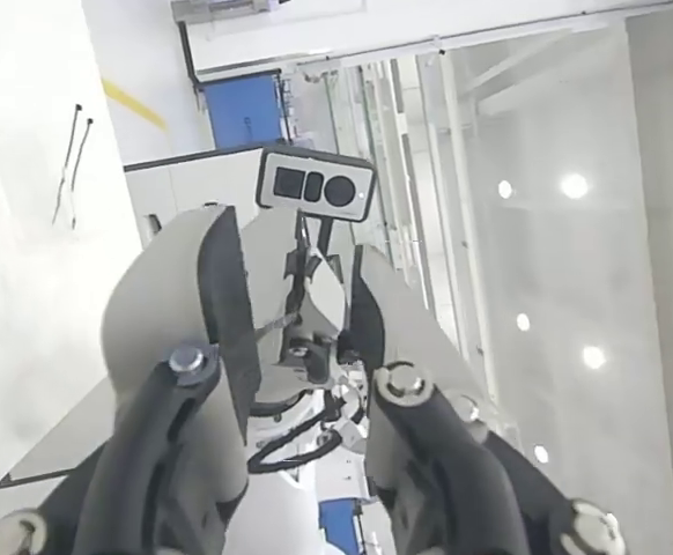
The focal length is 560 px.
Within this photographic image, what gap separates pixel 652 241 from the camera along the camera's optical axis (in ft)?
13.358

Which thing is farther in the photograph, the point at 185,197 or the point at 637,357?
the point at 637,357

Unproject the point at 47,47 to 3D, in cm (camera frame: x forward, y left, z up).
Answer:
(46.3, 27.4, 21.7)

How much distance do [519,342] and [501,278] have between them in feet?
2.285

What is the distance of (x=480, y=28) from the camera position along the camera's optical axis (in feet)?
12.861

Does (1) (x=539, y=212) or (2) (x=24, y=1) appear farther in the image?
(1) (x=539, y=212)

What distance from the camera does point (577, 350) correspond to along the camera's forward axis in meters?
4.911

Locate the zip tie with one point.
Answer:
(69,169)

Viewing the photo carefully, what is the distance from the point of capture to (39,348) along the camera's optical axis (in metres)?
0.368

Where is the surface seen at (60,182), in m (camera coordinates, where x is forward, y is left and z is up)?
(0.445, 0.248, 0.085)

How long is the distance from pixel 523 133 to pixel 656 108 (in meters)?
1.228

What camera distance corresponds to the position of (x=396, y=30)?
3.960m

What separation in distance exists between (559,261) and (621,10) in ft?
6.882

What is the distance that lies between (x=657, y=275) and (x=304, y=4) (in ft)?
11.287

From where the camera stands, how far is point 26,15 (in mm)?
429

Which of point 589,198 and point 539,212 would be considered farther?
point 539,212

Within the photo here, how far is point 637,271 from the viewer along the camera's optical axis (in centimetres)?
420.6

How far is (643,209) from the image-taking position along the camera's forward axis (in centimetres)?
405.8
